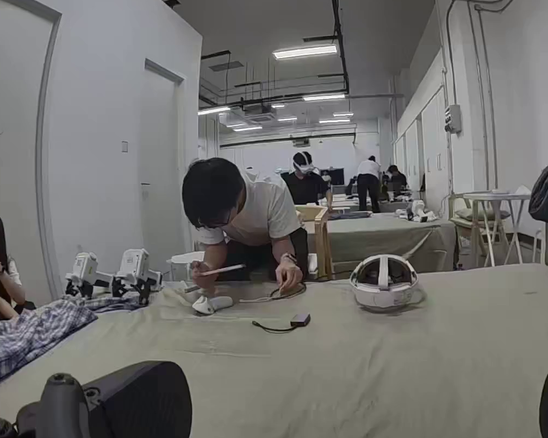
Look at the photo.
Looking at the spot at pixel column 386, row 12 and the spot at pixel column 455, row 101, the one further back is the spot at pixel column 386, row 12.
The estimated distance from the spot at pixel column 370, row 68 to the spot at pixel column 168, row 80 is 579 cm.
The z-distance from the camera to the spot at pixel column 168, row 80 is 344 cm.
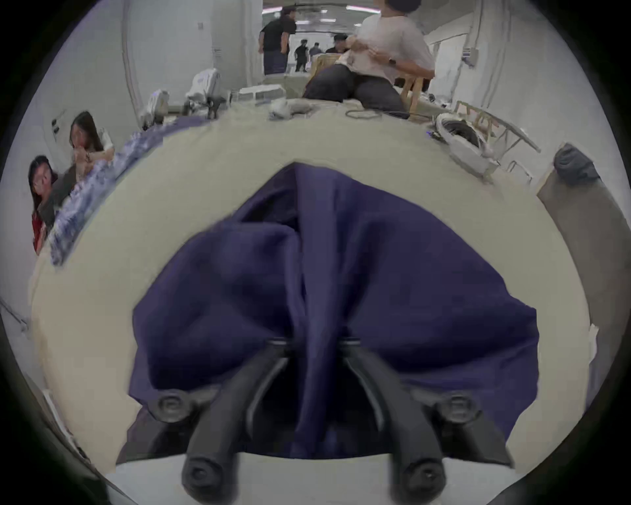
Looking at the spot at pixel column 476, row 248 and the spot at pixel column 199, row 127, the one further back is the spot at pixel column 199, row 127.
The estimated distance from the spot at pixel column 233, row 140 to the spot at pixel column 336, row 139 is 21 cm.
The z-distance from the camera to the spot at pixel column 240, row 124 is 38 cm.
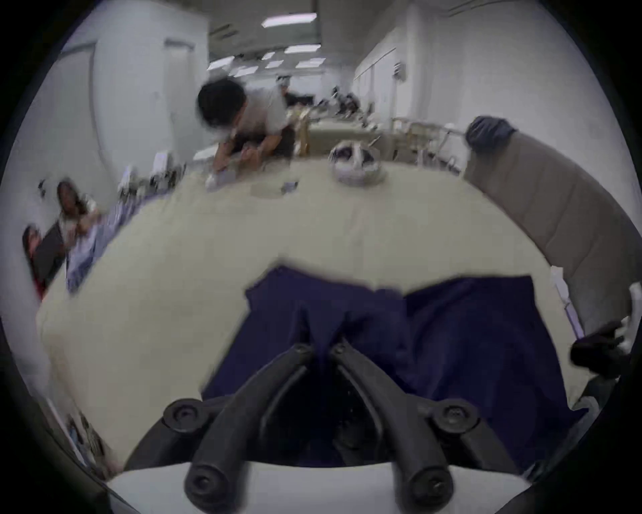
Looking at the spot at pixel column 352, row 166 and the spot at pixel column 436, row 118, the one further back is the spot at pixel column 436, row 118.
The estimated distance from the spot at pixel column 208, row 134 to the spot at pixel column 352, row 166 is 346 cm.
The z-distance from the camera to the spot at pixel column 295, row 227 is 40 cm.
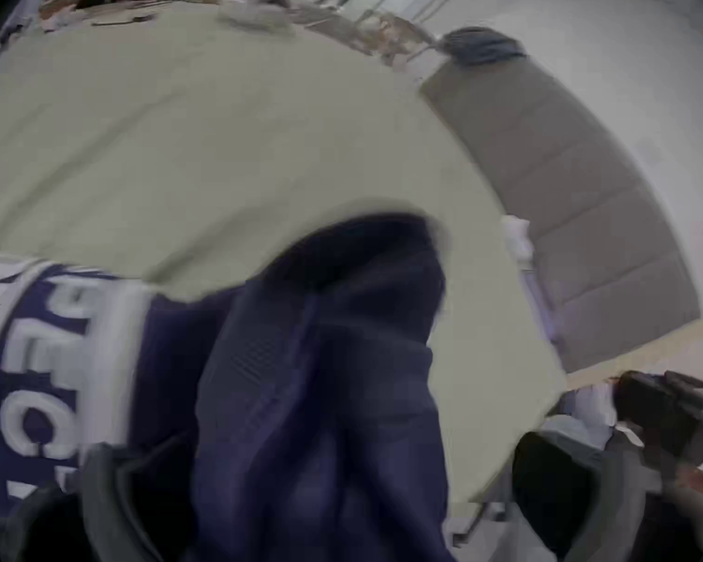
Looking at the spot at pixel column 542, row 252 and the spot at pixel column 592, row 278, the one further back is the spot at pixel column 542, row 252.
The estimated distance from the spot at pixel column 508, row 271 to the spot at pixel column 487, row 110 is 56 cm.
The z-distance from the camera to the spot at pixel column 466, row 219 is 39 cm.
